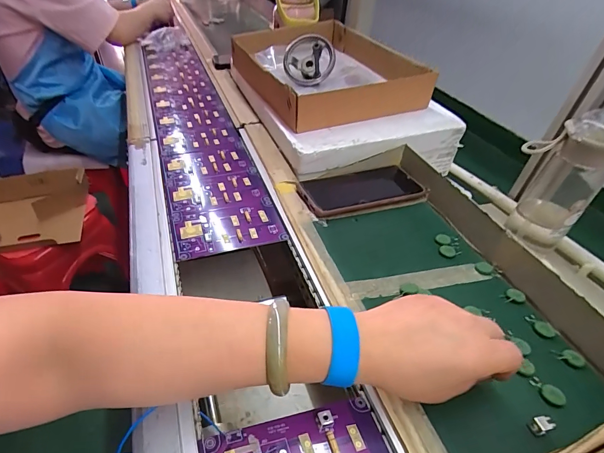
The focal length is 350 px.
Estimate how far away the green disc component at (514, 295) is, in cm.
36.0
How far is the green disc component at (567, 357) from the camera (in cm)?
31.3
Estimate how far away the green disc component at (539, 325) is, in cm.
33.6
